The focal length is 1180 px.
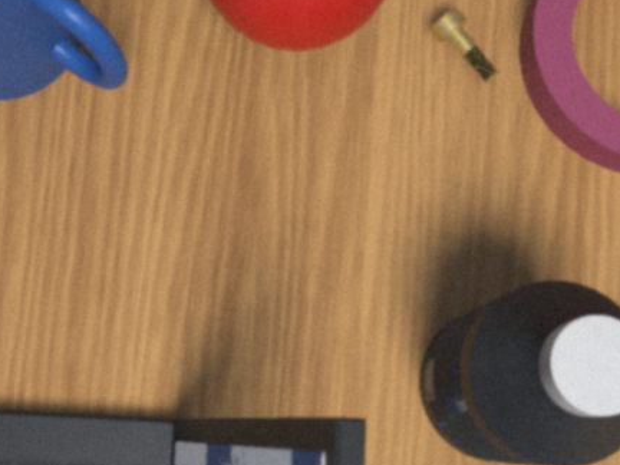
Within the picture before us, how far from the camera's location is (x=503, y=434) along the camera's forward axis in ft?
1.309

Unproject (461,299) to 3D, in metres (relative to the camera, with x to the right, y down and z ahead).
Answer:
(0.063, 0.028, 0.504)

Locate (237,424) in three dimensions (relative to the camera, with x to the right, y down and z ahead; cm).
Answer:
(-2.4, 6.2, 38.7)

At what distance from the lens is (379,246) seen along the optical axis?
505mm

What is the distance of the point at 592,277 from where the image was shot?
51.0 cm

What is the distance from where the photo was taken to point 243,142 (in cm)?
50.7

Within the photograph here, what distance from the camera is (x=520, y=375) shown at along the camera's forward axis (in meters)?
0.387

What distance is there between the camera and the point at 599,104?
498mm

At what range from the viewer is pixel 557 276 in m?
0.509

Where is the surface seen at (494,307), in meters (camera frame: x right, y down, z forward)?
(0.062, 0.025, 0.408)

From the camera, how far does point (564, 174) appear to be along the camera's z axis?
51.7 cm

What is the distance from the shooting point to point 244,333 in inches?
19.43
